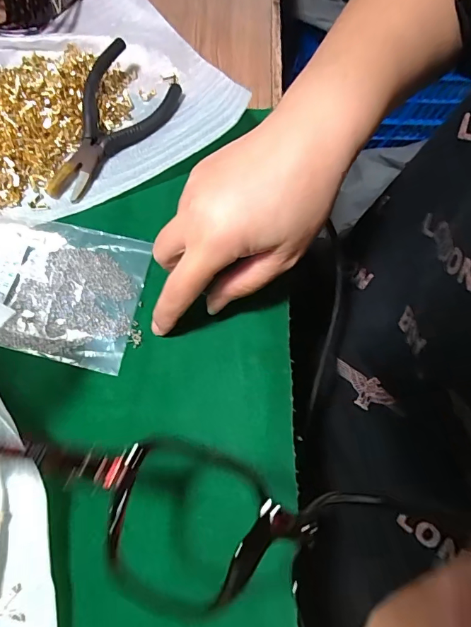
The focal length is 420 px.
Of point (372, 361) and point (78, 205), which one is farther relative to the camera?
point (372, 361)

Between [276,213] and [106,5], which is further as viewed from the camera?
[106,5]

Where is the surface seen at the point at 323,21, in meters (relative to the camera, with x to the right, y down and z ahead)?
(0.143, -0.488, 0.673)

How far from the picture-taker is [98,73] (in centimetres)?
31.1

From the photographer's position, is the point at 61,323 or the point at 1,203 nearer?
the point at 61,323

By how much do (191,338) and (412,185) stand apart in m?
0.18

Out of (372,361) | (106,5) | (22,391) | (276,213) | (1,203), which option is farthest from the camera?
(106,5)

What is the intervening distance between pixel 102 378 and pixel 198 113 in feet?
0.73

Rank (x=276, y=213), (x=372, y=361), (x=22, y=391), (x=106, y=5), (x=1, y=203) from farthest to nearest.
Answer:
(x=106, y=5) > (x=372, y=361) > (x=1, y=203) > (x=22, y=391) > (x=276, y=213)

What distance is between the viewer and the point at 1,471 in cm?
22.3

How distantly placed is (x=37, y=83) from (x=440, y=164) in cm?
30.7

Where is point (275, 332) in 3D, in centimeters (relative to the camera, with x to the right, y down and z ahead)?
(2.2, 1.0, 27.2)

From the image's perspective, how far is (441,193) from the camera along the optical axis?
0.902 ft

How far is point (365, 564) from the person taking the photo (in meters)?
0.35

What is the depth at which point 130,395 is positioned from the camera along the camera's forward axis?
0.826ft

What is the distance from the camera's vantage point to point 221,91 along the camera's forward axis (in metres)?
0.32

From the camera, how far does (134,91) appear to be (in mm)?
342

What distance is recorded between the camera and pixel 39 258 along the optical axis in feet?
0.86

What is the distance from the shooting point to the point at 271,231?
215 mm

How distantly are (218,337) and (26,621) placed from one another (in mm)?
172

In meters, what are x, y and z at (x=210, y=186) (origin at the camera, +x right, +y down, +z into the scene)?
(-0.015, -0.068, 0.217)

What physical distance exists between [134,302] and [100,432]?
0.08 meters

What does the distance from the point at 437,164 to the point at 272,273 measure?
0.429 ft
